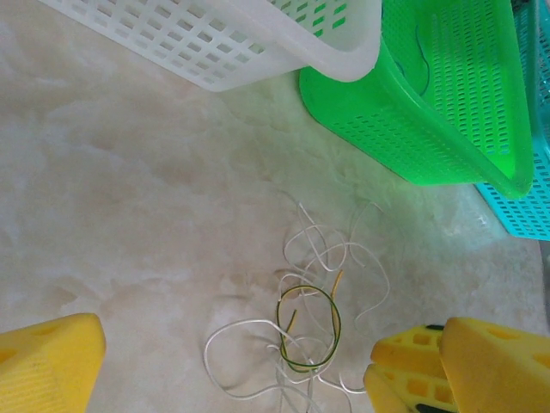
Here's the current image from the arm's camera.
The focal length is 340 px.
Input: are your jaws right of the white basket at <222, 45>?
Output: Yes
Input: in the picture, is the white basket at <222, 45> down or up relative to the green basket at <428, 126>?
Output: Up
Input: which direction does the white basket at <222, 45> need to be dragged to reach the green basket at <428, 126>, right or left?
Output: Right
Input: Can you tell me whether moving the gripper 0.2 m forward would leave its fingertips short of the white basket at <222, 45>?
Output: No
